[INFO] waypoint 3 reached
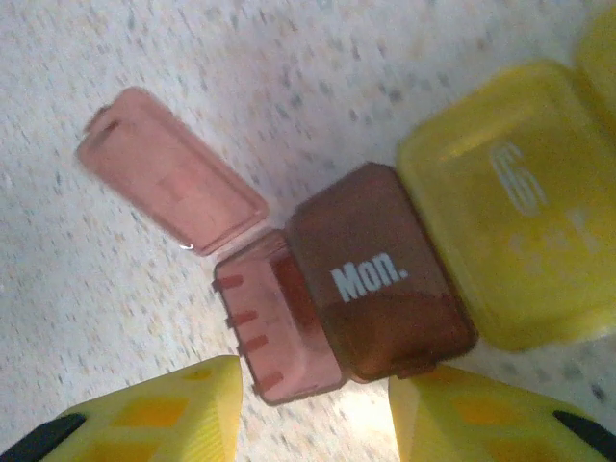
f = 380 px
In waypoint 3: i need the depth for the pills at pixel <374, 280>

7.3 cm.

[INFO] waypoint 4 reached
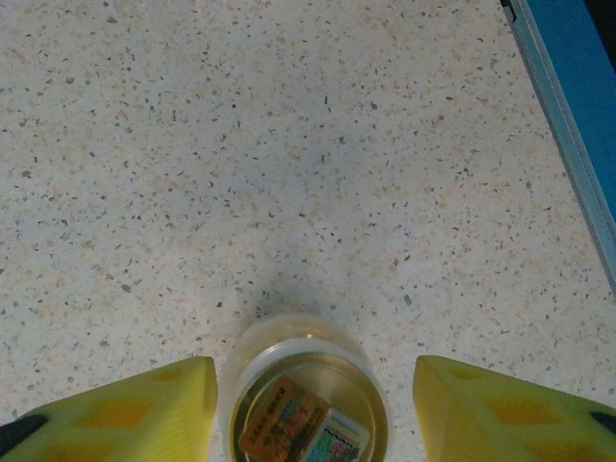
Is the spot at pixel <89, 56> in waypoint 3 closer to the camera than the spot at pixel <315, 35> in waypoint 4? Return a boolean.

True

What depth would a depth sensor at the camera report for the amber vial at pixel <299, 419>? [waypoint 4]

8.4 cm.

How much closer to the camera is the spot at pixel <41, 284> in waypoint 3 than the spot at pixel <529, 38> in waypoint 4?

3.5 cm.

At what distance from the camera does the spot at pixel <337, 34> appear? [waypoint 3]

9.8 cm.

